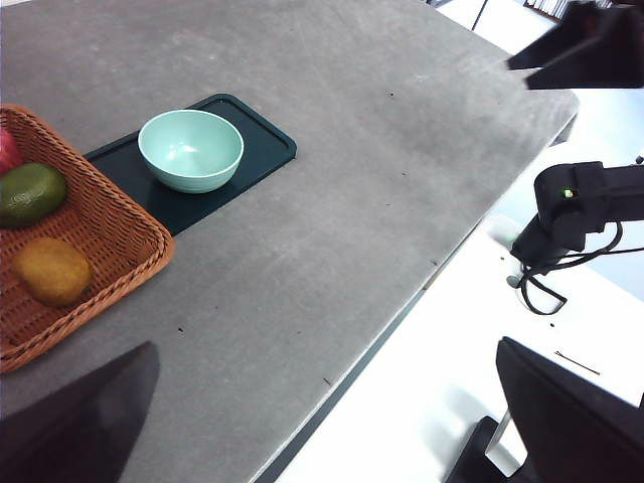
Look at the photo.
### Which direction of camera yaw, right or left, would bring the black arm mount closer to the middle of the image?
right

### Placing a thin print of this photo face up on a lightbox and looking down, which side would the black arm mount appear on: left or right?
right

